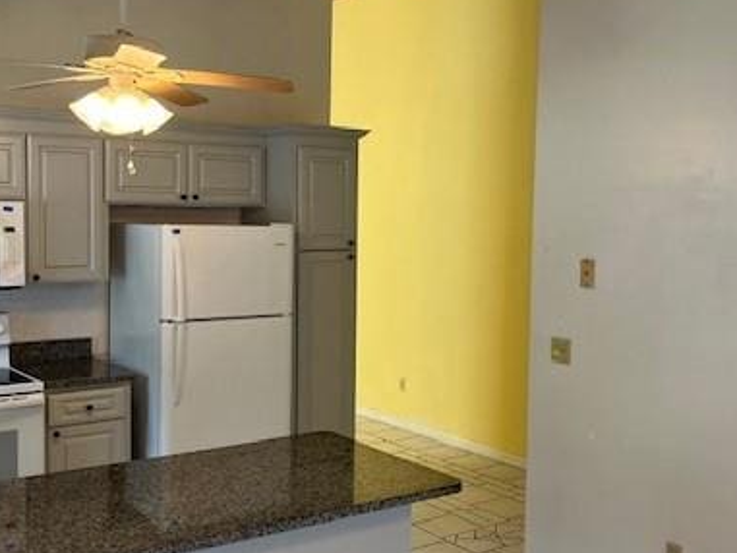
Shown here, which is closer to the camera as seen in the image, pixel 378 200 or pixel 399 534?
pixel 399 534

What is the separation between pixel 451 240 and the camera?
6.47 metres

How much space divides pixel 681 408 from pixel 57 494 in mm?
2410

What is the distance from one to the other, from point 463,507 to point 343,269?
5.04ft

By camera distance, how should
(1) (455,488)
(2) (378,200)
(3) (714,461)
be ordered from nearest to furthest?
(1) (455,488) → (3) (714,461) → (2) (378,200)

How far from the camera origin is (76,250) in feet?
14.6

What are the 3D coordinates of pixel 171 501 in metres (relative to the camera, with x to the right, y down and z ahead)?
(-0.46, 0.52, 2.07)

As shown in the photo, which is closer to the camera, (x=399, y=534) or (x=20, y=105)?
(x=399, y=534)

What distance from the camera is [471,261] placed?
6.32 meters

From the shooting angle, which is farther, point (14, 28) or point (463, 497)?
point (463, 497)

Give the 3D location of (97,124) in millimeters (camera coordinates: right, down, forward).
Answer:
(-886, -496, 2921)

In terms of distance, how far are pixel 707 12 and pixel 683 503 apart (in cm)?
189

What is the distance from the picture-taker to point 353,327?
5208mm

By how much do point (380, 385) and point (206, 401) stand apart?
9.86 feet

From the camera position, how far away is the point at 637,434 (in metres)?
3.68

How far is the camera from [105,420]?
432cm

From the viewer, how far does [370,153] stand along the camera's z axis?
23.7 ft

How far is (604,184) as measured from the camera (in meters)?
3.80

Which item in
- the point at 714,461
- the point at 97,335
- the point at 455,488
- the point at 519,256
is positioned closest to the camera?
the point at 455,488

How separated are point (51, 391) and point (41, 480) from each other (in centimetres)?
204

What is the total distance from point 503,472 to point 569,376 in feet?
6.60

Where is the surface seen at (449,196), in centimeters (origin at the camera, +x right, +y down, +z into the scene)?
(59, -58, 647)

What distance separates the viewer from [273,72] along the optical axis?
5329mm
